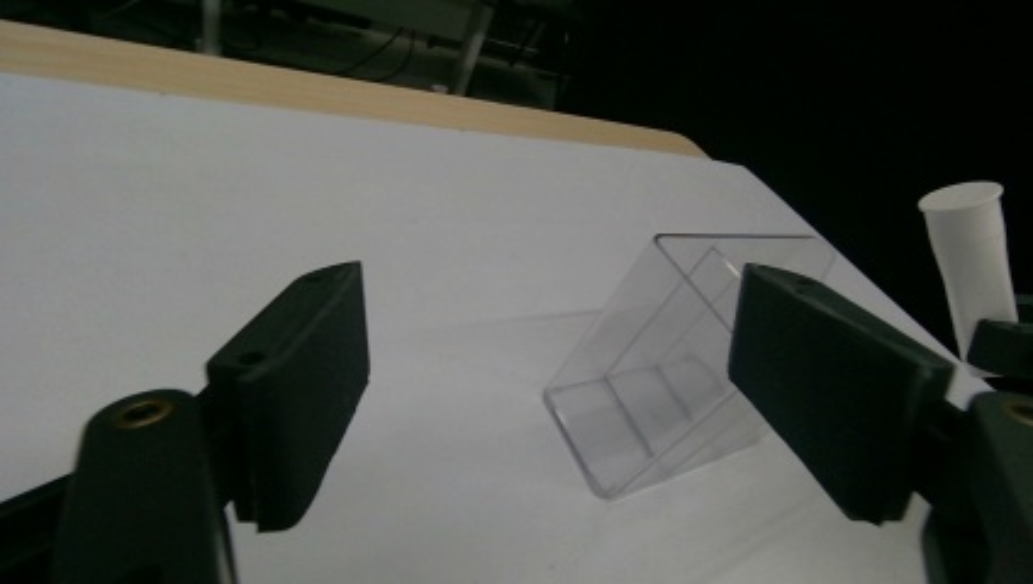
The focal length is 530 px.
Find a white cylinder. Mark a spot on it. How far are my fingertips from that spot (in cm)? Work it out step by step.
Where the fingertips would meet: at (563, 301), depth ≈ 11.2 cm
White cylinder: at (958, 208), depth ≈ 21.6 cm
Ahead = object depth - fingertip depth = 21.6 - 11.2 = 10.4 cm
Right of the fingertips ≈ 17.2 cm
Down from the fingertips ≈ -3.7 cm
Straight-line distance = √(ahead² + right² + down²) = √(10.4² + 17.2² + (-3.7)²) = 20.4 cm
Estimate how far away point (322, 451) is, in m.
0.083
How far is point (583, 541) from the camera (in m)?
0.214
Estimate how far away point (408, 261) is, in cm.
29.1
